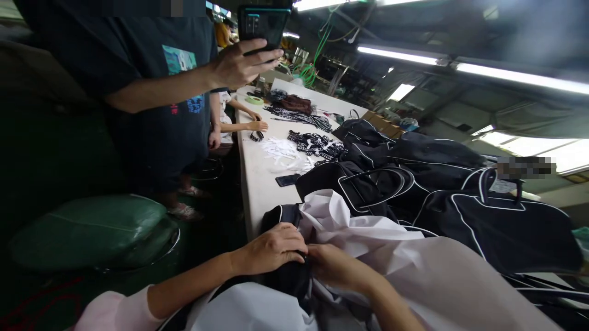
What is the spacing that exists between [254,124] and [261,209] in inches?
26.56

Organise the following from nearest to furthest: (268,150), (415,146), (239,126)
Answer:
(415,146) < (239,126) < (268,150)

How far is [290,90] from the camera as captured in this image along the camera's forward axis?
174.4 centimetres

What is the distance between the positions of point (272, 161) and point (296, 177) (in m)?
0.198

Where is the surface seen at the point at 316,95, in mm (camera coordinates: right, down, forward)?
(299, -1273, 2008)

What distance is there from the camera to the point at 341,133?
158.0 cm

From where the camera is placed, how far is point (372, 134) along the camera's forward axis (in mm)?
1311

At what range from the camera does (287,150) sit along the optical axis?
1035 millimetres

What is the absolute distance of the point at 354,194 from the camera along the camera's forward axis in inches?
21.26

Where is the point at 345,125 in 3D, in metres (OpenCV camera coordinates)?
(0.535, -0.543, 1.527)

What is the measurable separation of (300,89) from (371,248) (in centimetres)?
213.2

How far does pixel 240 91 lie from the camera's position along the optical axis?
1.682 metres

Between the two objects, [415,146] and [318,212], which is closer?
[318,212]

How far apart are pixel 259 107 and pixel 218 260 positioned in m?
1.640

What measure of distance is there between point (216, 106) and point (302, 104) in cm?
115.8

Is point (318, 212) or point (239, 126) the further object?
point (239, 126)

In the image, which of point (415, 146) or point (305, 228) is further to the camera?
point (415, 146)

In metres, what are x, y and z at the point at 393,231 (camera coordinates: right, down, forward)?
(0.207, 0.188, 0.304)

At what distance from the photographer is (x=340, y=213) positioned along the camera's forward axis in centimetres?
34.9

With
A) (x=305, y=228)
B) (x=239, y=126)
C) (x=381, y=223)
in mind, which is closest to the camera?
(x=381, y=223)

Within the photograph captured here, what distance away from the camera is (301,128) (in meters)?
1.380

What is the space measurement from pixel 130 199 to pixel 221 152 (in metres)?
0.632

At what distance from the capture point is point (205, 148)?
757 mm
